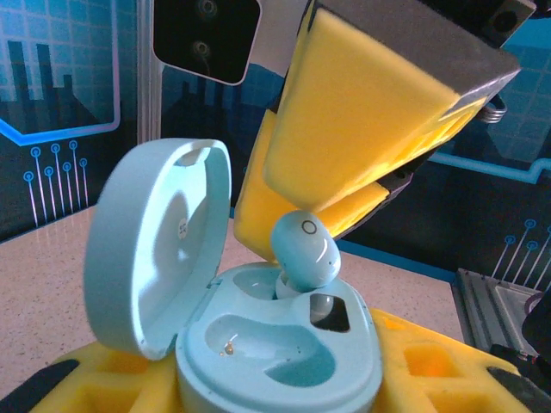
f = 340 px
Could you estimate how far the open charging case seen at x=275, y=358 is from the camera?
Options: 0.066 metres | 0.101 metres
0.066 metres
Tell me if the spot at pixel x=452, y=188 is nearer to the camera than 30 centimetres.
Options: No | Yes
No
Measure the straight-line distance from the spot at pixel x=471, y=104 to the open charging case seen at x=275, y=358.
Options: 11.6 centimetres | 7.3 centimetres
7.3 centimetres
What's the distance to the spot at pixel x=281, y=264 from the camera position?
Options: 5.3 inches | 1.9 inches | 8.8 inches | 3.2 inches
3.2 inches
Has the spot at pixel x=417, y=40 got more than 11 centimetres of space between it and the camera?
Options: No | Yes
No
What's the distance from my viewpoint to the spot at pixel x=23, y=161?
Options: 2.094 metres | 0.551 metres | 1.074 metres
0.551 metres
